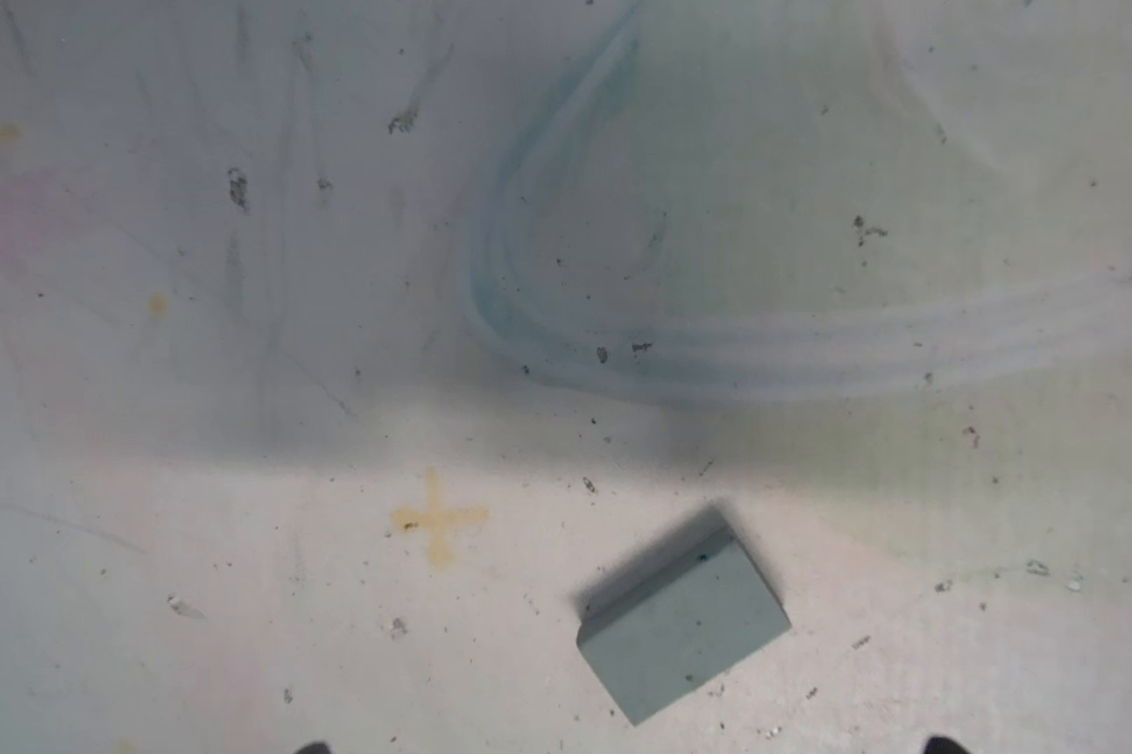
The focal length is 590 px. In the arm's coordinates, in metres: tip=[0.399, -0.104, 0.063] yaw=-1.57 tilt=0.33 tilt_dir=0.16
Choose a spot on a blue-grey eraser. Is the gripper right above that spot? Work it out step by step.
Blue-grey eraser: at (700, 613)
Spot straight below the gripper: (635, 624)
Offset right in the picture ≈ 0.015 m
Offset up in the picture ≈ 0.003 m
Picture right, in the arm's axes = (cos(yaw), sin(yaw)) = (cos(-1.57), sin(-1.57)) = (0.001, -1.000)
Picture up, in the arm's axes = (-sin(yaw), cos(yaw)) = (1.000, 0.001)
Move = offset right × picture right + offset up × picture up = 0.015 × (0.001, -1.000) + 0.003 × (1.000, 0.001) = (0.003, -0.015) m
Target = tip + move = (0.399, -0.104) + (0.003, -0.015) = (0.402, -0.119) m
Distance to move = √(0.003² + (-0.015)²) = 0.015 m
Lined up (within 0.02 m)? 0.015 < 0.02, so yes
